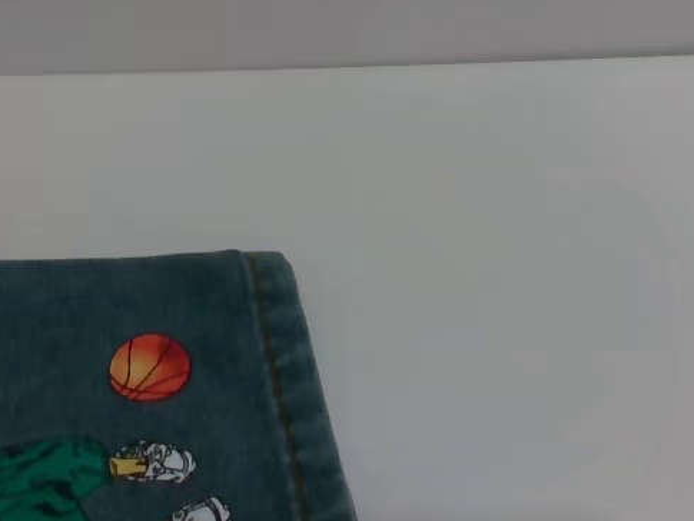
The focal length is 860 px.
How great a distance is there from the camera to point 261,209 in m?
0.37

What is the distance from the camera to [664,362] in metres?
0.34

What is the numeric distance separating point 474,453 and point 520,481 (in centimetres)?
1.8

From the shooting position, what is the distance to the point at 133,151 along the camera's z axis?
38.9cm

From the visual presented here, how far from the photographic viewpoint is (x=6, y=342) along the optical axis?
31.3 cm

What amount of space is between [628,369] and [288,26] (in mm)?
225

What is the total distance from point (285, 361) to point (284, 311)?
0.86 inches

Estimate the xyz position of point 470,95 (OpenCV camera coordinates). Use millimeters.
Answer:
(63, -84, 438)

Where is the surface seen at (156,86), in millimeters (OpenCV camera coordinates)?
(-92, -84, 421)

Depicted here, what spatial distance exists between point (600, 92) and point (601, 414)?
200 mm

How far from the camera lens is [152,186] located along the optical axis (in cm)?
37.5

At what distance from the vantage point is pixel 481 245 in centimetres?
36.8

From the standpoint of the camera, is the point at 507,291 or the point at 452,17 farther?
the point at 452,17

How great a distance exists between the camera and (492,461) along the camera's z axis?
0.30 meters

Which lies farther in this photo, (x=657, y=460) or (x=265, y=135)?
(x=265, y=135)

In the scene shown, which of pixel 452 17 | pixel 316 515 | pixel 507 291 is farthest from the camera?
pixel 452 17

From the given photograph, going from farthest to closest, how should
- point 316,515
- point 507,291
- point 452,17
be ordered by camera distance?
point 452,17
point 507,291
point 316,515

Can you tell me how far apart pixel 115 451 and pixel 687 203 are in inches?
10.68

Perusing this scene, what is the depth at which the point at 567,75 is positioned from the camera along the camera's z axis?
0.46 meters

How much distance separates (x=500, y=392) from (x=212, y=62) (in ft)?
0.72

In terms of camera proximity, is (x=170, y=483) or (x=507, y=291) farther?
(x=507, y=291)

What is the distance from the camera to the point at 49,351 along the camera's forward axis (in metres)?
0.31

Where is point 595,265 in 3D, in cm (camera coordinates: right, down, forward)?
(10.6, 0.2, 36.6)
